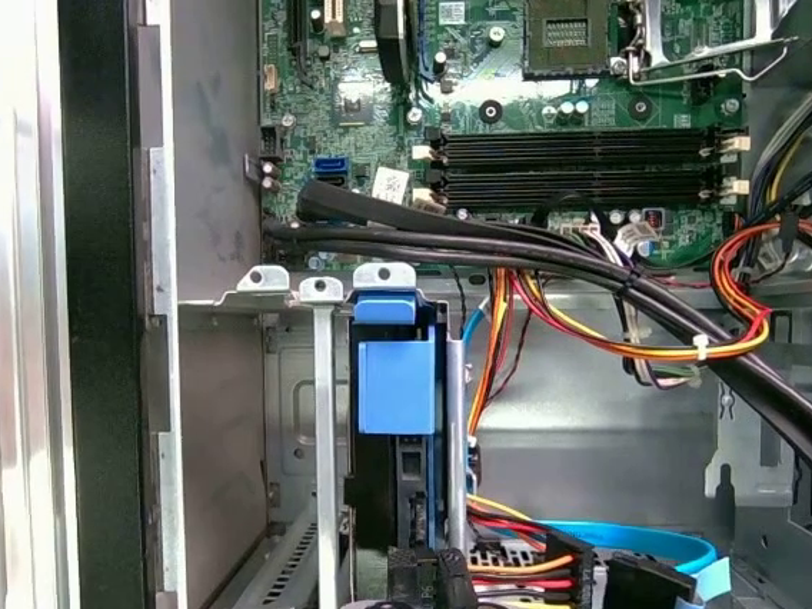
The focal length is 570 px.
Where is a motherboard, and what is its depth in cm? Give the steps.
Position in the image: (466, 107)
Edges: (262, 132), (736, 132)
Apparent size = 736 - 262 = 474 px
Actual size ≈ 23.3 cm
Distance = focal length · actual size / apparent size = 570 · 23.3 / 474 = 28.0 cm
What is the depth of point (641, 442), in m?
0.307
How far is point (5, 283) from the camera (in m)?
0.331
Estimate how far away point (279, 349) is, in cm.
31.5
